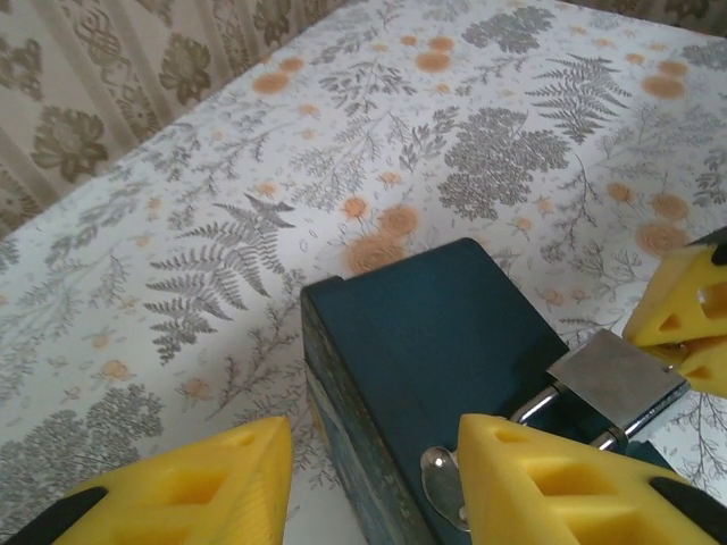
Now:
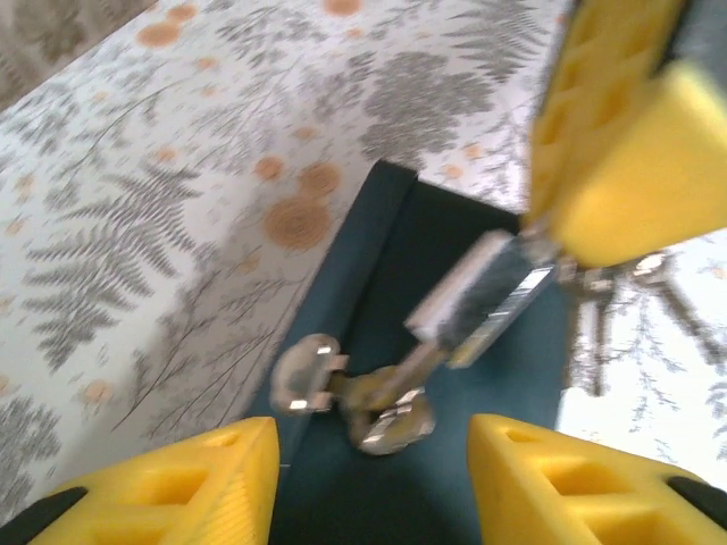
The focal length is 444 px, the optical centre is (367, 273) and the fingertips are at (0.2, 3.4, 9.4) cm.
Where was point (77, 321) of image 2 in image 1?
[184, 326]
